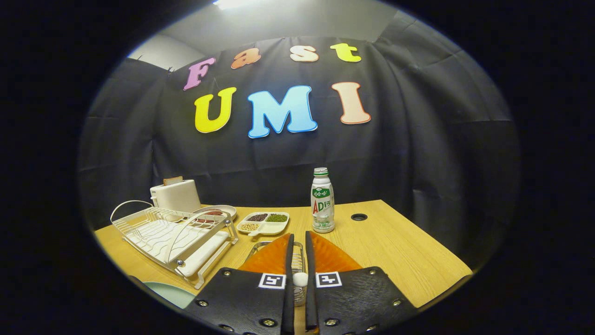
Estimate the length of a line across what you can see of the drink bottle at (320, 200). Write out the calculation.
Actual span ≈ 5.9 cm
Edges: (310, 201), (334, 199)
Span in the image = √((334 − 310)² + (201 − 199)²) = 24 px
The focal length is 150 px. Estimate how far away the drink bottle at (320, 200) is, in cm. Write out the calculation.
Distance = focal length × actual span / span in the image = 150 × 5.9 / 24 = 36.9 cm
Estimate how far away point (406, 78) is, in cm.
52.3
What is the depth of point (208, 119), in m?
0.697
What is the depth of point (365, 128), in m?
0.670
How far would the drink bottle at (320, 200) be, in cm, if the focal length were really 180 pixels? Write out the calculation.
Distance = focal length × actual span / span in the image = 180 × 5.9 / 24 = 44.2 cm
